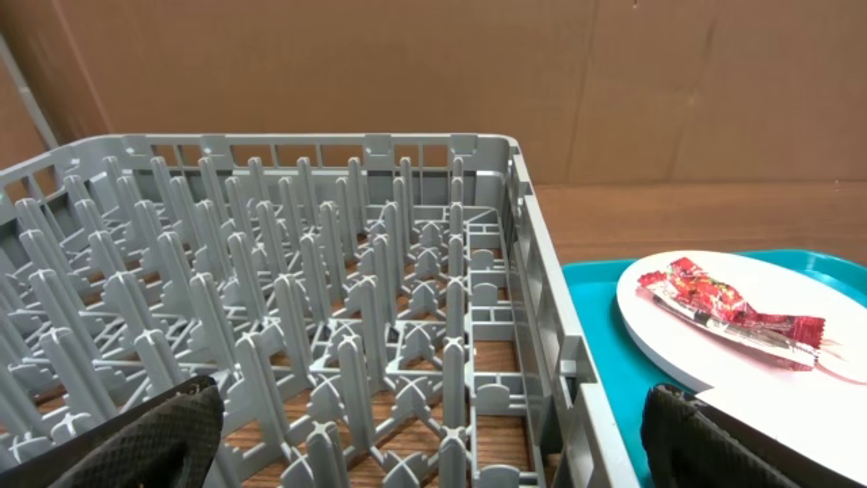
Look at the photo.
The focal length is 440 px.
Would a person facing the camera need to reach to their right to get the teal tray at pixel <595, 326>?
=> no
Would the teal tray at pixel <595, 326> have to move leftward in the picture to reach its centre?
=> yes
